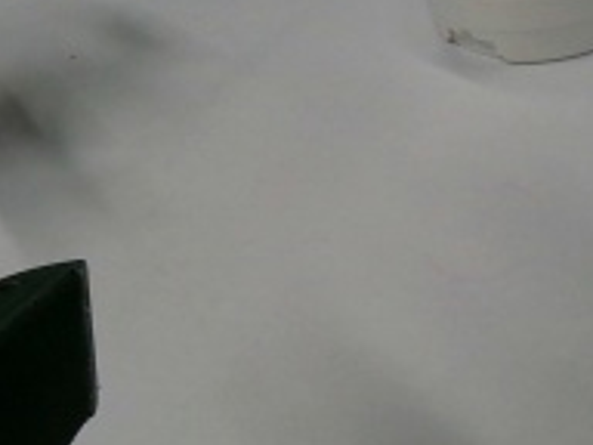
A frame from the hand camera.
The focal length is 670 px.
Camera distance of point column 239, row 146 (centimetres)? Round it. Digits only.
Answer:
28
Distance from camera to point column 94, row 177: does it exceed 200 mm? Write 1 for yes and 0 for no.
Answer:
1
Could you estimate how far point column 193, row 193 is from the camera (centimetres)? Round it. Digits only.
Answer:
28
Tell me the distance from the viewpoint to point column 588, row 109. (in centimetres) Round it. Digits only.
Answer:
22
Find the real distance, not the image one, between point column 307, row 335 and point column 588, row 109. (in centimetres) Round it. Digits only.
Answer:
12
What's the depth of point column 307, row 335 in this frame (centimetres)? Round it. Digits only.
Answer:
21
